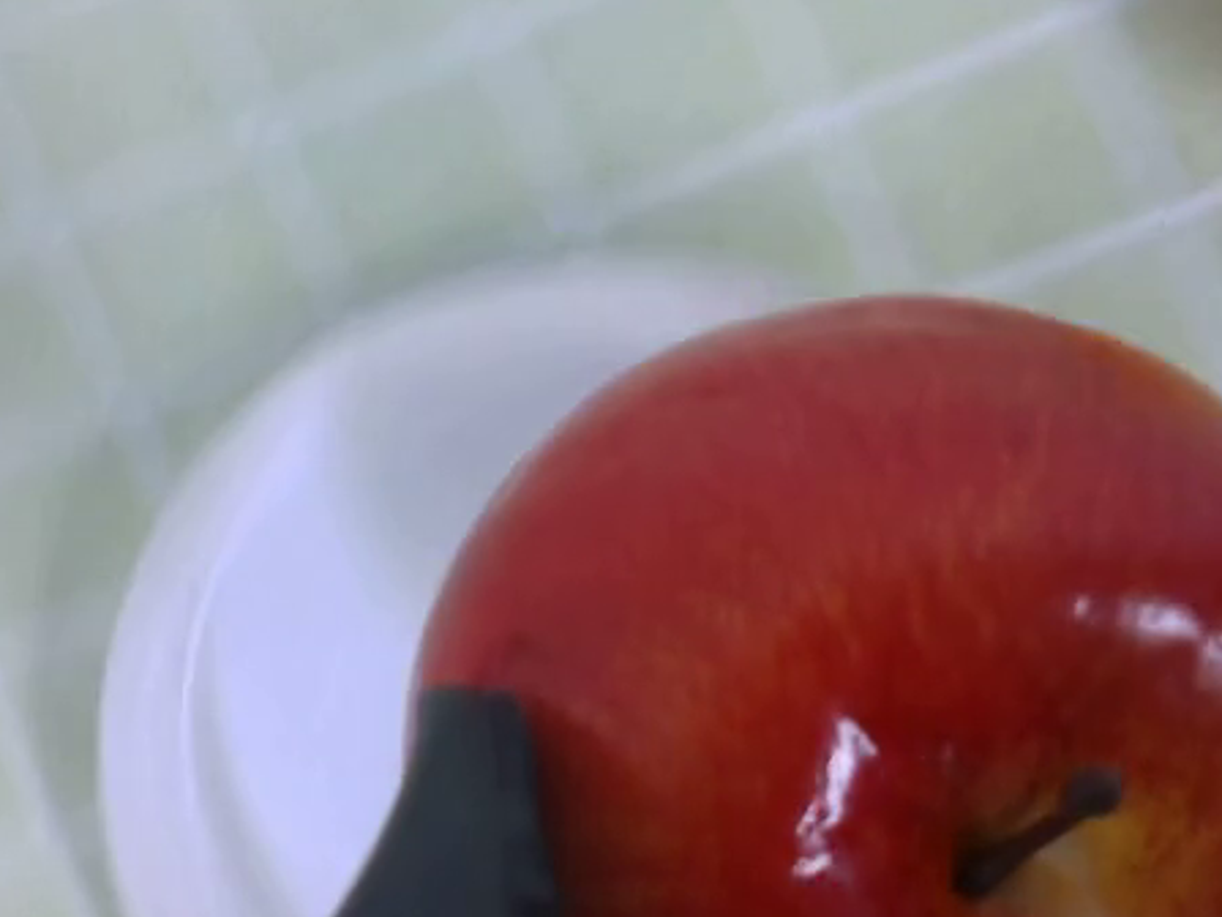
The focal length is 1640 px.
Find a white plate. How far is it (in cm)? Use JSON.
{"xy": [298, 558], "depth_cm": 31.4}
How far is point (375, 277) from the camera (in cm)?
31.6
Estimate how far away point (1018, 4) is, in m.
0.296
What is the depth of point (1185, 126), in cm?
29.2
